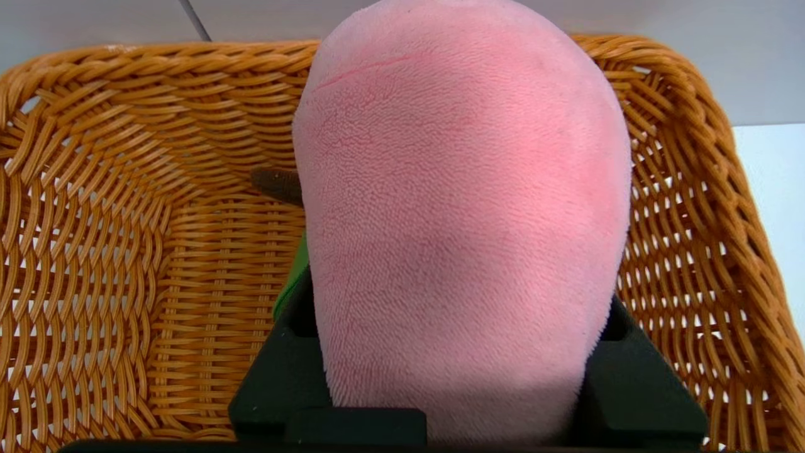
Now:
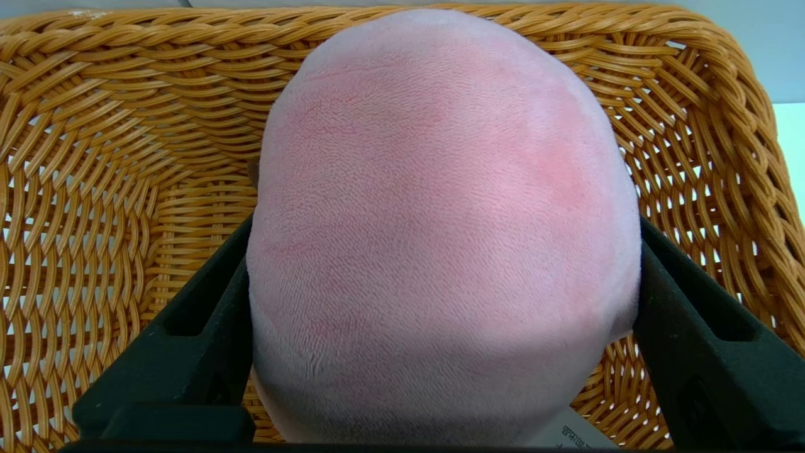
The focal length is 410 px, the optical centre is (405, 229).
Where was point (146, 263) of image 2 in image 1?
[158, 275]
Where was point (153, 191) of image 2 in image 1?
[167, 209]
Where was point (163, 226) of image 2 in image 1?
[175, 240]
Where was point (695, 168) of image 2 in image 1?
[667, 179]
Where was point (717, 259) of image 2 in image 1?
[690, 261]
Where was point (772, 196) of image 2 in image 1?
[733, 200]
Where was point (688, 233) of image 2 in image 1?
[664, 238]
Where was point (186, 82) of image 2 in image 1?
[203, 106]
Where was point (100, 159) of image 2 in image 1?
[121, 178]
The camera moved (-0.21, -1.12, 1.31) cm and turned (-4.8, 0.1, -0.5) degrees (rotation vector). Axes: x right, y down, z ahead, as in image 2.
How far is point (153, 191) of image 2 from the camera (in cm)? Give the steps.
Same point in image 1: (167, 209)
Lens distortion: small
Corrected for the turn = (167, 209) rotated by (4.8, -0.1, 0.5) degrees = (165, 172)
Shift in y = 172 - 191 = -19 px
Pixels from centre = 172 - 229 = -57 px
Depth = (focal length * move down - pixels from centre * move ahead) / shift = (410 * (-1.12) - (-57) * 1.31) / (-19) = (-459.2 - (-74.67)) / (-19) = -384.53 / (-19) = 20.2 cm
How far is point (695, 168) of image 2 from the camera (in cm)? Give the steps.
Same point in image 1: (667, 179)
Lens distortion: small
Corrected for the turn = (667, 179) rotated by (4.8, -0.1, 0.5) degrees = (670, 146)
Shift in x = 670 - 695 = -25 px
Pixels from centre = 670 - 405 = 265 px
Depth = (focal length * move right - pixels from centre * move ahead) / shift = (410 * (-0.21) - 265 * 1.31) / (-25) = (-86.1 - 347.15) / (-25) = -433.25 / (-25) = 17.3 cm
